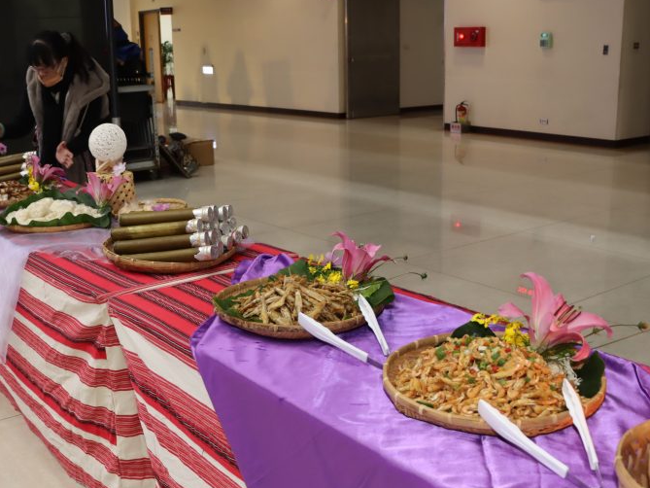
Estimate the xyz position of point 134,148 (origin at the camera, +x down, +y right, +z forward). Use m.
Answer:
(-1.06, -2.12, 8.72)

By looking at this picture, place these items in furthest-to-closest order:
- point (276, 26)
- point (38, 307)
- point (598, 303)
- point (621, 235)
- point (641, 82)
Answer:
1. point (276, 26)
2. point (641, 82)
3. point (621, 235)
4. point (598, 303)
5. point (38, 307)

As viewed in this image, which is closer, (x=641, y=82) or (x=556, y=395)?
(x=556, y=395)

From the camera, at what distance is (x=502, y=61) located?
11491 millimetres

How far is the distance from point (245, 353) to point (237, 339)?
84 millimetres

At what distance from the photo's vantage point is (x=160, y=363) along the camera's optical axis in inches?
78.0

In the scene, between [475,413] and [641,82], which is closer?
[475,413]

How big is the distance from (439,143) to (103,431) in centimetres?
932

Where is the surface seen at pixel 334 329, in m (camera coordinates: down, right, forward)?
(0.19, 0.02, 1.78)

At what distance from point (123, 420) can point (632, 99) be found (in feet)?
31.1

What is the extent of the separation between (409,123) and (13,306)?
11633 mm

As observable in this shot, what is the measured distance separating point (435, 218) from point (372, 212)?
0.60 metres

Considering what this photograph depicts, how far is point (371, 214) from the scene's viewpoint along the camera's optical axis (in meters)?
6.89

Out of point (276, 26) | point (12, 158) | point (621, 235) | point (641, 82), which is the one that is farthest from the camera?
point (276, 26)

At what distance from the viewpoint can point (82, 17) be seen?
8.91 meters

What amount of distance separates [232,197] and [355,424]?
6.49 metres

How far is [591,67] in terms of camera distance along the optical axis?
10.3 metres

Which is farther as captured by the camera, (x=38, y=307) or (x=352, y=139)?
(x=352, y=139)

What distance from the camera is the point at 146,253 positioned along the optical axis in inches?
97.0

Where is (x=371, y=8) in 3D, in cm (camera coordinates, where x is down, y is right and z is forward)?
(-426, 84, 1443)

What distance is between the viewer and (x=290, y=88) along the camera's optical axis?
15563 millimetres

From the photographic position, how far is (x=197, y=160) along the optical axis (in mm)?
9636

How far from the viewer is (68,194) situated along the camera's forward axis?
310 cm
